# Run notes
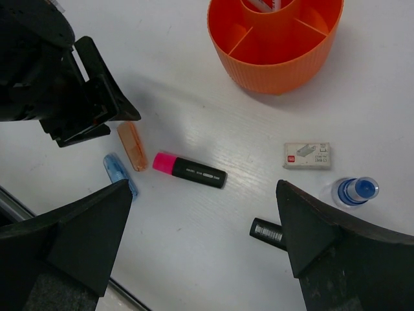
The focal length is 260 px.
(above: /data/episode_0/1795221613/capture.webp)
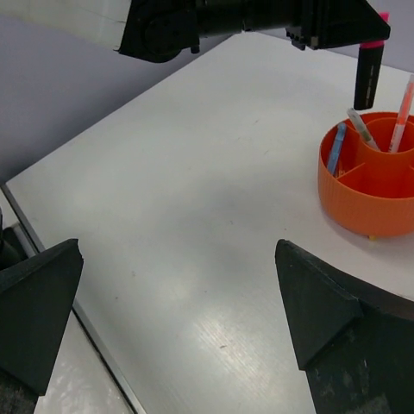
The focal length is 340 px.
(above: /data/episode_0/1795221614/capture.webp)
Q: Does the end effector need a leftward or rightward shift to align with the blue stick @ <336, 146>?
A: I'm going with right.
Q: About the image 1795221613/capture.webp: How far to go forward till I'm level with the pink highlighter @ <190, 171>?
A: 12.3 centimeters along the approach axis.
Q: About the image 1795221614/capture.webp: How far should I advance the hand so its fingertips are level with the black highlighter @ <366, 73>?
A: 28.6 centimeters.
